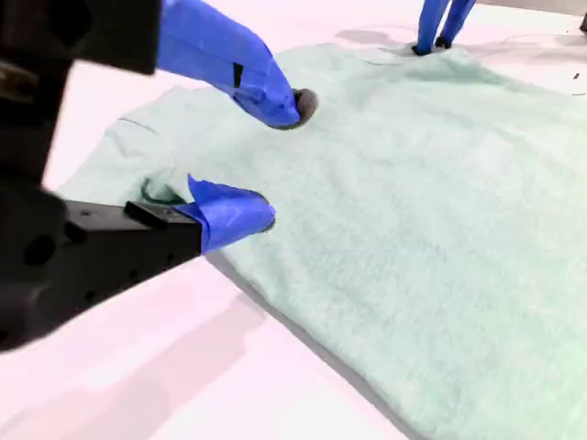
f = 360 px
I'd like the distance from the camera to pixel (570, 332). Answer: 202 mm.
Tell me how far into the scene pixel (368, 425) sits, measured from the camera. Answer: 165 mm.
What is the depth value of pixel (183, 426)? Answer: 167 mm.
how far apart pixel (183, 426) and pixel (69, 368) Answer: 74 mm.
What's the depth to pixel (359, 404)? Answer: 172 mm.
